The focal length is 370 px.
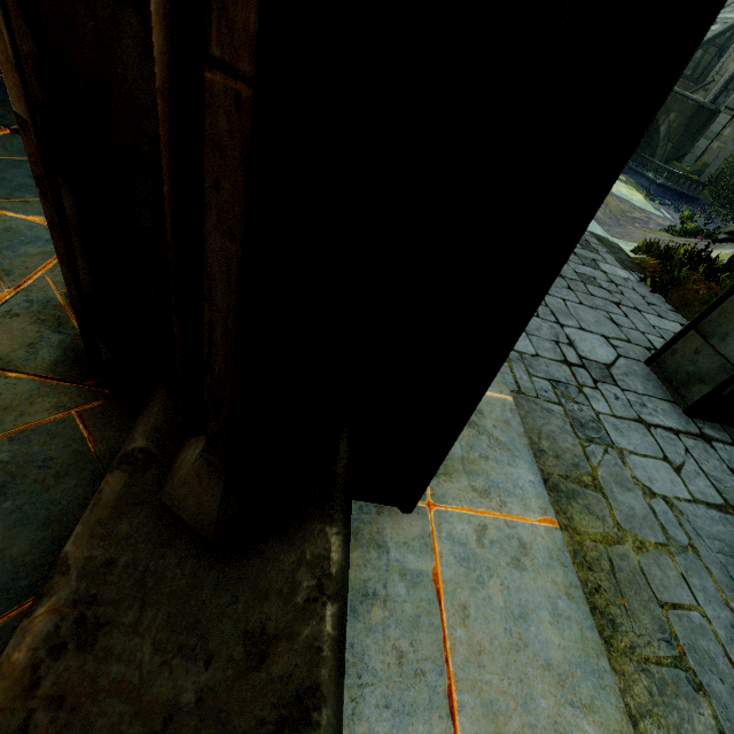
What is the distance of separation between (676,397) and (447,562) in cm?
447

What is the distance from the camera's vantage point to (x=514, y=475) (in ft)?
8.68

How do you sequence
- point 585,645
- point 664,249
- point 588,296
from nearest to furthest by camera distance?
point 585,645 → point 588,296 → point 664,249

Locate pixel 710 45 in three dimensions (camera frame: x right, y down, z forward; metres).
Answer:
(28.58, -26.76, 30.53)

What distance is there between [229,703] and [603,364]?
5350 millimetres

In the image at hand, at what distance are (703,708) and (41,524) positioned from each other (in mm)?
3562

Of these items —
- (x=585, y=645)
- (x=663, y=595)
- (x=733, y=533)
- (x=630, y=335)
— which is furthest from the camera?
(x=630, y=335)

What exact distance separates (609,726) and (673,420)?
12.5 ft

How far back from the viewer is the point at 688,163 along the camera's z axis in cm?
2911

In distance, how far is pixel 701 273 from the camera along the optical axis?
7.76 metres

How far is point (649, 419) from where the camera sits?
13.9 ft

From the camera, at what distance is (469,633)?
1834 millimetres

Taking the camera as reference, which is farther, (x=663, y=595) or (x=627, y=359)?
(x=627, y=359)

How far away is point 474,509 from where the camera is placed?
7.69 ft

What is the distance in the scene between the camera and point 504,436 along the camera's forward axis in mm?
2895

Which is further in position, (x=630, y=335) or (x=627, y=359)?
(x=630, y=335)

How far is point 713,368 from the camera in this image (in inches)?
172

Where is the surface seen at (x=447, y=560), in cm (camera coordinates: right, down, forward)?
(45, 109, 206)

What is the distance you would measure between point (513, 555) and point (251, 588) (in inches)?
71.2

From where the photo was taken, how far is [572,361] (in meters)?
4.64

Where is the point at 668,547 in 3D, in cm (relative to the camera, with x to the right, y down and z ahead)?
(245, 147, 298)
